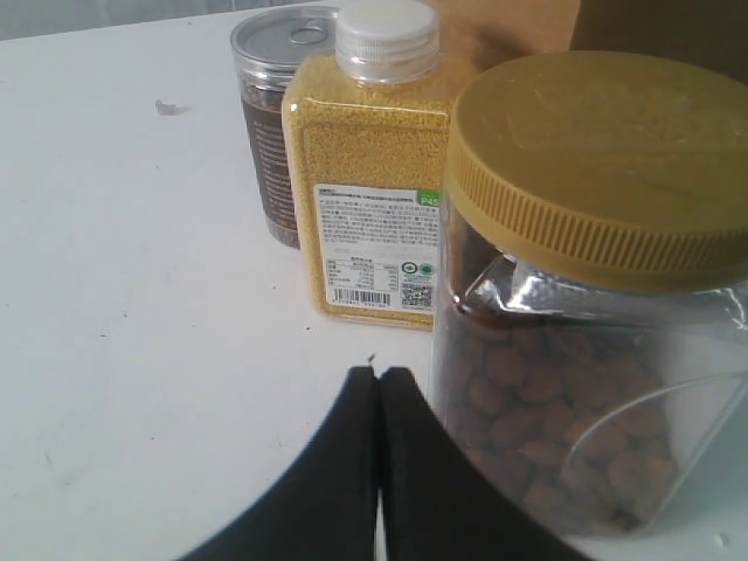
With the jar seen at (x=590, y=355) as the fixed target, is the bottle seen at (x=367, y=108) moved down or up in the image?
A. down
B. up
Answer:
A
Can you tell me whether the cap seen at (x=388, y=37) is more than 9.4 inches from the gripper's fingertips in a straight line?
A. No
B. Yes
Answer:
A
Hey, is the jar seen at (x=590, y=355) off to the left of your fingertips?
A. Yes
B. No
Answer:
B
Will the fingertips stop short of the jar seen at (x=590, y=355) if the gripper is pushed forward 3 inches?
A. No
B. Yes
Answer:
A
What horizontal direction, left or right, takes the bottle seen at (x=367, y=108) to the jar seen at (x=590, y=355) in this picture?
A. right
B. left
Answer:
A
